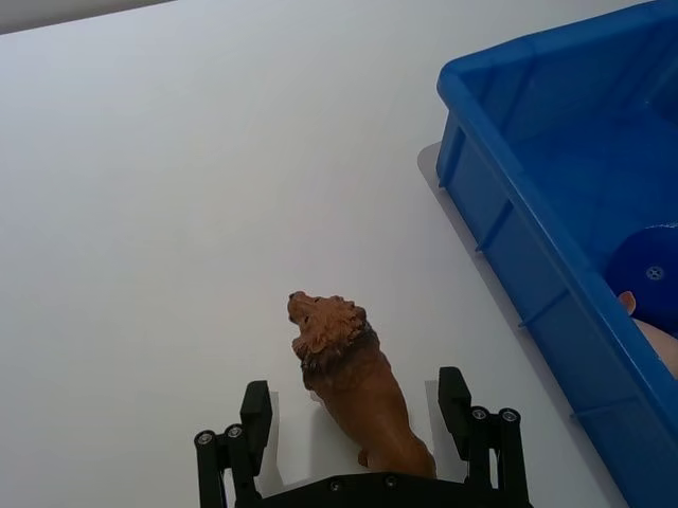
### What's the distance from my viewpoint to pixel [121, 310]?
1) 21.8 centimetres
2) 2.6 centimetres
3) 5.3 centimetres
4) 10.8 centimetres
1

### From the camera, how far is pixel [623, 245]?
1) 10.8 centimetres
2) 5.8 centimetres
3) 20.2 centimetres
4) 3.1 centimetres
3

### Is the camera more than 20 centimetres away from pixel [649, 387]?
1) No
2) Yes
1

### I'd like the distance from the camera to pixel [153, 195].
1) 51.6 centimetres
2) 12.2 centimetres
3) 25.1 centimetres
3

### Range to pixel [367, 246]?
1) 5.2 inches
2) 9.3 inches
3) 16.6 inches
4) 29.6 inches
2

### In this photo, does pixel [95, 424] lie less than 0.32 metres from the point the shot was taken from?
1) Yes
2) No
1

